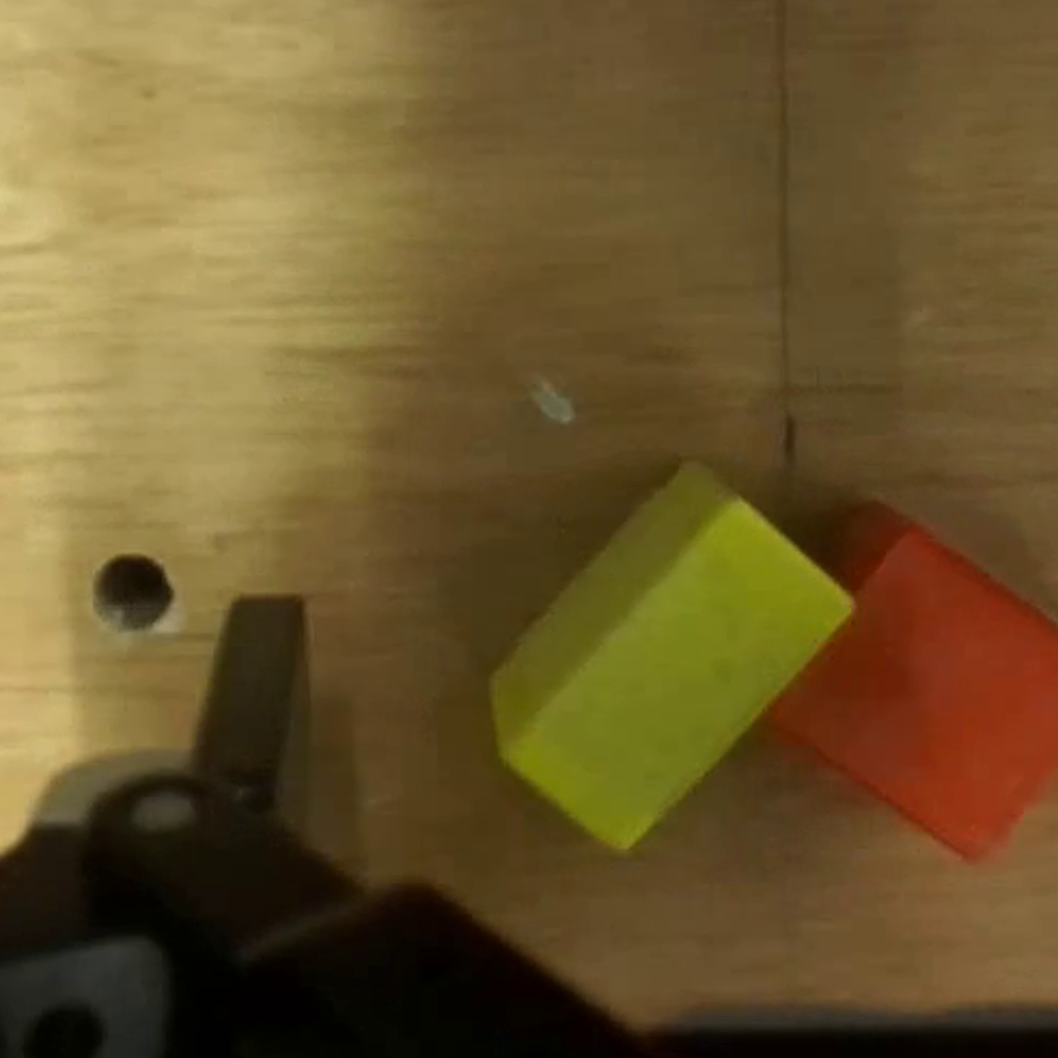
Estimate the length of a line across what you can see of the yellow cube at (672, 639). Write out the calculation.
Actual size ≈ 3.7 cm
Opposite edges: (537, 787), (775, 529)
Apparent size = sqrt((775 - 537)^2 + (787 - 529)^2) = 351 px
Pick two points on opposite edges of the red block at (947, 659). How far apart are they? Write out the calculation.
Actual size ≈ 2.7 cm
Opposite edges: (865, 782), (999, 584)
Apparent size = sqrt((999 - 865)^2 + (782 - 584)^2) = 239 px
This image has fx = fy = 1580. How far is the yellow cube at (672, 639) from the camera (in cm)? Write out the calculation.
Depth = focal length * actual size / apparent size = 1580 * 3.7 / 351 = 16.7 cm
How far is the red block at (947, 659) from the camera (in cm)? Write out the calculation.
Depth = focal length * actual size / apparent size = 1580 * 2.7 / 239 = 17.8 cm
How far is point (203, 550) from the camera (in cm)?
19.1
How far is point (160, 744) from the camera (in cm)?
19.5
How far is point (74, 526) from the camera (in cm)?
19.0
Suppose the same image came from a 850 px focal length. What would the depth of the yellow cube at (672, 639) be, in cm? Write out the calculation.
Depth = focal length * actual size / apparent size = 850 * 3.7 / 351 = 9.0 cm
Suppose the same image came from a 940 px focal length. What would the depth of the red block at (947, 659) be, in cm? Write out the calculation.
Depth = focal length * actual size / apparent size = 940 * 2.7 / 239 = 10.6 cm
